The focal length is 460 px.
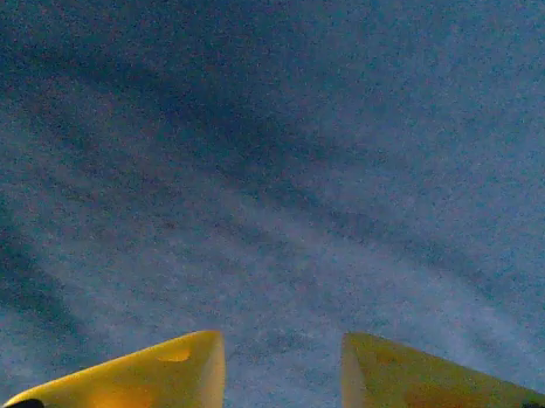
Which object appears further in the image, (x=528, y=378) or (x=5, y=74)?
(x=528, y=378)

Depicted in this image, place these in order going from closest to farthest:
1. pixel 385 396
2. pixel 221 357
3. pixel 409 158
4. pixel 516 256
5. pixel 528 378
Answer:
pixel 385 396, pixel 221 357, pixel 409 158, pixel 516 256, pixel 528 378

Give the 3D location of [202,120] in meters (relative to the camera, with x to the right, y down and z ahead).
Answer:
(-0.017, -0.020, 0.108)

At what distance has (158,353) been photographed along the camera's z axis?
80mm

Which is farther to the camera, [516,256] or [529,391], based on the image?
[516,256]

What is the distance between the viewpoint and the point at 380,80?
0.367ft

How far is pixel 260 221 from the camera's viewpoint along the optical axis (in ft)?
0.400

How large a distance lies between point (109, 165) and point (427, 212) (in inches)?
3.43

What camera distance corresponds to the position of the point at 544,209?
5.43 inches

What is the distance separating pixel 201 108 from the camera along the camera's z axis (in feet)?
0.350

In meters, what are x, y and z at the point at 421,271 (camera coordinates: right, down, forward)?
(0.045, 0.021, 0.139)

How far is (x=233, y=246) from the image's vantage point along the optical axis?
0.124 meters

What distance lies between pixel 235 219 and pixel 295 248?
0.063 feet

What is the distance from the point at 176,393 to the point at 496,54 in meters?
0.108

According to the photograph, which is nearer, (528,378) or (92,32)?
(92,32)

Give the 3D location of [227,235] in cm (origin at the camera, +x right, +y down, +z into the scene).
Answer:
(-1.2, 0.8, 12.2)

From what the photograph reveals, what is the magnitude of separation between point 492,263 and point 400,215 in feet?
0.128

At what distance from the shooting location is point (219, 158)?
0.370 feet

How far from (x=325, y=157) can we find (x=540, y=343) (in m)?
0.113

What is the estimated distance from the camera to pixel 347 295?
13.7cm

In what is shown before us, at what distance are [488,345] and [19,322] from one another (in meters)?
0.148

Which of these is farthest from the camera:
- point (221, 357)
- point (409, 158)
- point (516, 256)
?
point (516, 256)

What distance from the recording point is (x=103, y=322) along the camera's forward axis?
0.126 metres
